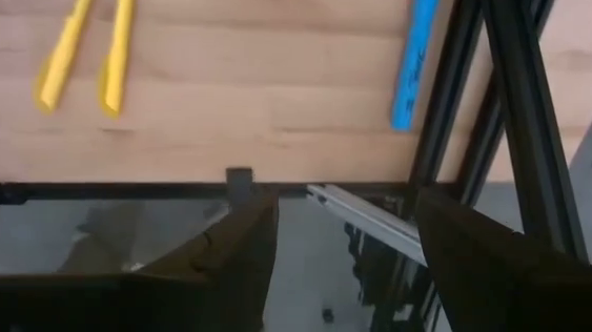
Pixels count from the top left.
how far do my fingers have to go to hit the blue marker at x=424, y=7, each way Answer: right: 7.4 cm, up: 6.4 cm, forward: 19.5 cm
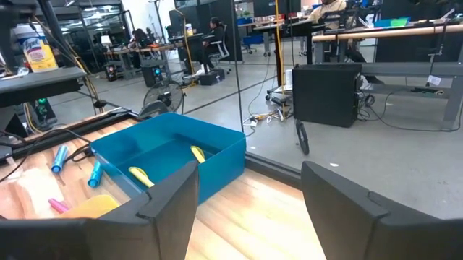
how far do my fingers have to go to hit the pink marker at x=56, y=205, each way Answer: left: 29.9 cm, down: 19.5 cm, forward: 22.4 cm
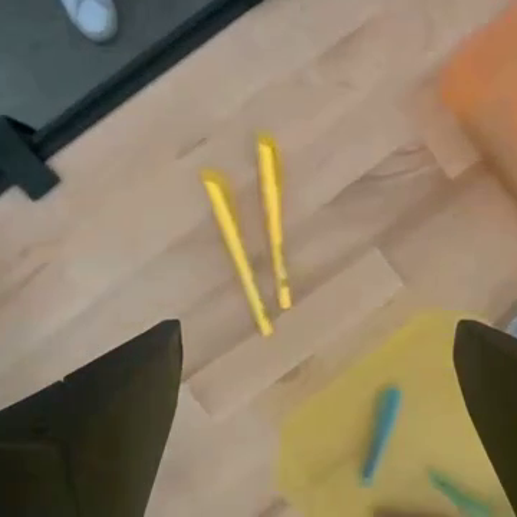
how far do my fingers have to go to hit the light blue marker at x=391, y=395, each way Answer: right: 8.3 cm, down: 18.2 cm, forward: 22.5 cm
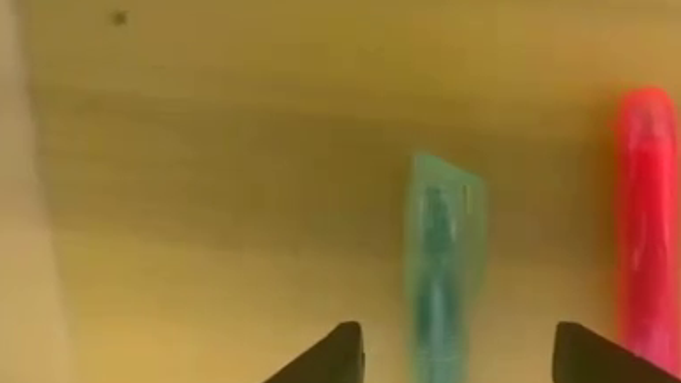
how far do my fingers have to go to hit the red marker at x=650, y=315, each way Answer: right: 3.8 cm, up: 0.4 cm, forward: 0.7 cm
